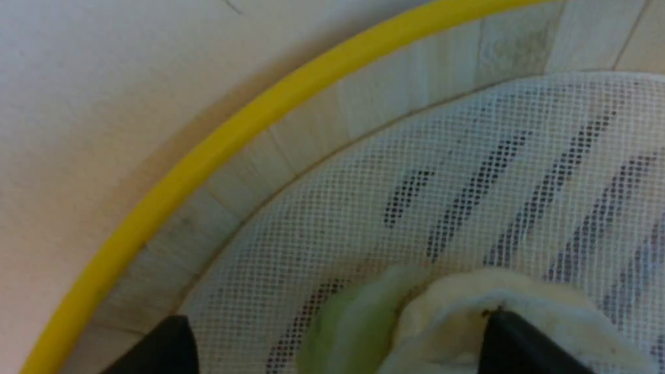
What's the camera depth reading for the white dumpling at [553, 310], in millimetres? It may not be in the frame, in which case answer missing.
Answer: The distance from the camera to the white dumpling at [553, 310] comes out to 127 mm.
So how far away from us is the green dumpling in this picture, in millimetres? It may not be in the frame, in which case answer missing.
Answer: The distance between the lens and the green dumpling is 126 mm.
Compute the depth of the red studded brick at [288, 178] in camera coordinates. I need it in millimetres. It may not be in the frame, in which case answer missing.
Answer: missing
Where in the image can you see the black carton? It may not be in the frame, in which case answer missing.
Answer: missing
